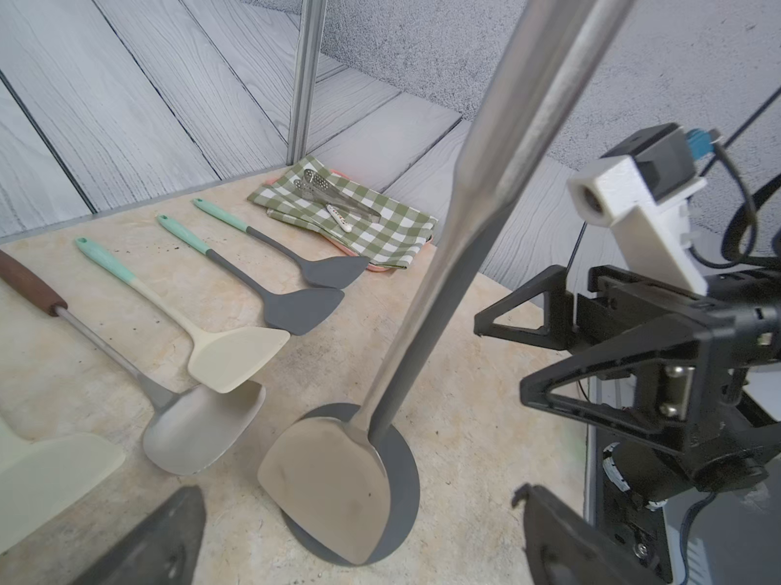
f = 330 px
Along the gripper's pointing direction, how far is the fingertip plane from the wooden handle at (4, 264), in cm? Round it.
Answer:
26
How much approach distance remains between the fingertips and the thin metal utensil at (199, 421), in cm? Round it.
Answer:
15
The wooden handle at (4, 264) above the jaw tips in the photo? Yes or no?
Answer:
Yes.
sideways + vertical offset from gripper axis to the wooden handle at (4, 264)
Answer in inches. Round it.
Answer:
14 left, then 1 down
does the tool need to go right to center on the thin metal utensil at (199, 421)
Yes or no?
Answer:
No.
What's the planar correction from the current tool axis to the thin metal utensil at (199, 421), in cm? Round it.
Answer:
13 left, then 12 down
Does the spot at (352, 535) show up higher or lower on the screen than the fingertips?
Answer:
Lower.
